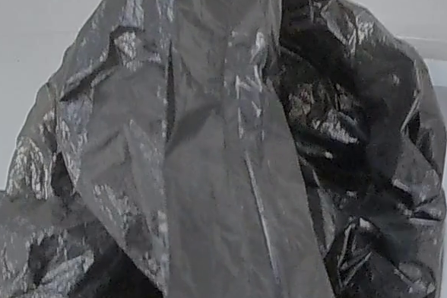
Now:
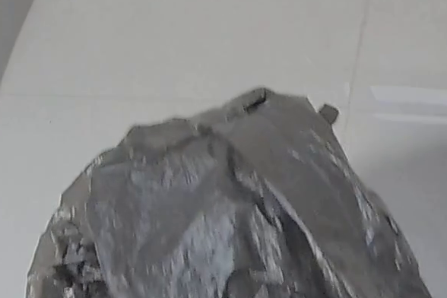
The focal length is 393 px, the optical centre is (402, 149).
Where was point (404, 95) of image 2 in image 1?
[390, 22]
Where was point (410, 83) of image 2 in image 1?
[396, 11]
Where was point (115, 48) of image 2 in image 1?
out of view
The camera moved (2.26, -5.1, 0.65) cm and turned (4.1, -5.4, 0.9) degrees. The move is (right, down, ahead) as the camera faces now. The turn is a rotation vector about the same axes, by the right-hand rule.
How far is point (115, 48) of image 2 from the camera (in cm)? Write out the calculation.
In image 1: out of view, so can't triangulate
Depth ≈ 52.4 cm
